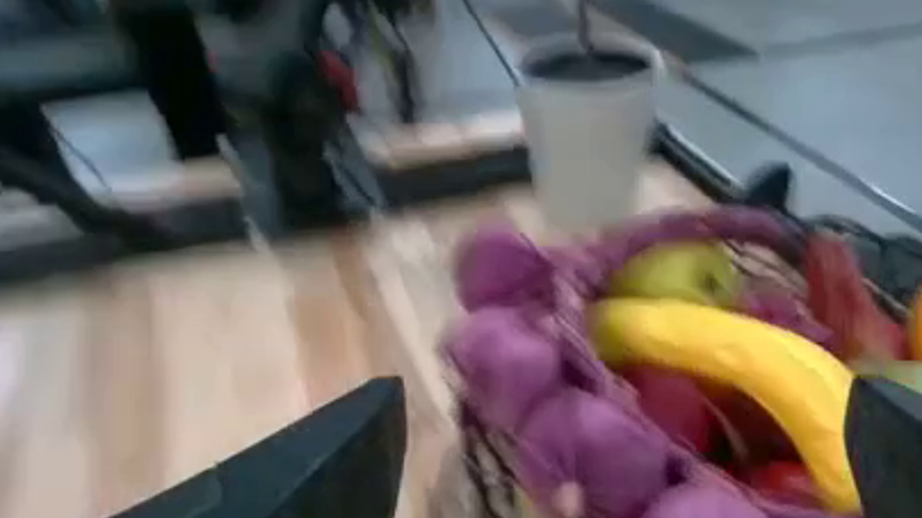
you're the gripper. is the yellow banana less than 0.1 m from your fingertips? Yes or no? No.
